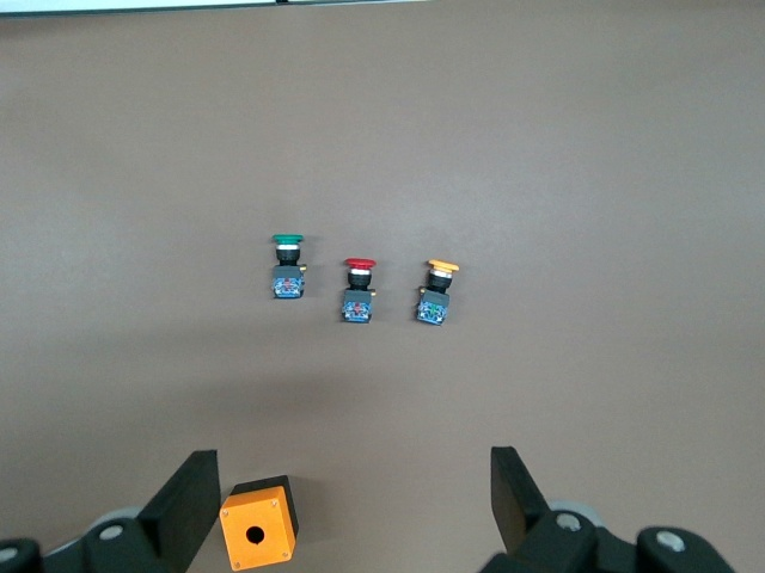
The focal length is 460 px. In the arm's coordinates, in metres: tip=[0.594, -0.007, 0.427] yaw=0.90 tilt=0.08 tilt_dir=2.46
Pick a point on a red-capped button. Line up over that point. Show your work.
Red-capped button: pixel (356, 263)
Going straight down, the gripper lands at: (373, 324)
Error right in the image: about -0.020 m
Error up in the image: about 0.078 m
Image right, in the arm's axes = (cos(yaw), sin(yaw)) = (cos(0.90), sin(0.90)) = (0.622, 0.783)
Image up, in the arm's axes = (-sin(yaw), cos(yaw)) = (-0.783, 0.622)
Move = error right * image right + error up * image up = -0.020 * (0.622, 0.783) + 0.078 * (-0.783, 0.622) = (-0.074, 0.033) m
Goal = tip + move = (0.594, -0.007) + (-0.074, 0.033) = (0.520, 0.026) m
Distance to move = sqrt((-0.074)^2 + 0.033^2) = 0.081 m
Lined up already (within 0.02 m)? 0.081 >= 0.02, so no
